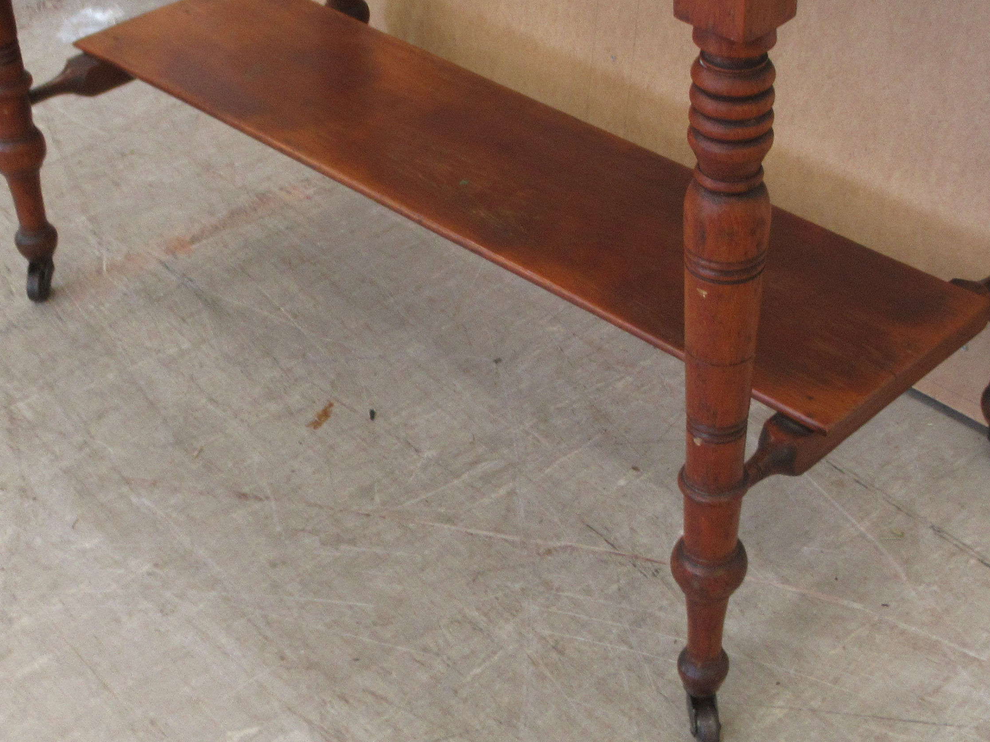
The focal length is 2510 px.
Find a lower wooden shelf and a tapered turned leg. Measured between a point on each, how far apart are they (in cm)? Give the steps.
Lower wooden shelf: at (540, 191), depth ≈ 202.7 cm
Tapered turned leg: at (722, 339), depth ≈ 165.1 cm
Offset across the image ≈ 13.3 cm
Depth offset = 202.7 - 165.1 = 37.6 cm
Total distance = sqrt(offset across the image^2 + depth offset^2) = sqrt(13.3^2 + 37.6^2) = 39.9 cm
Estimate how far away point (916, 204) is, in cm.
207.4
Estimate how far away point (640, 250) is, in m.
1.95
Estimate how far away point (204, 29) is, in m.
2.30
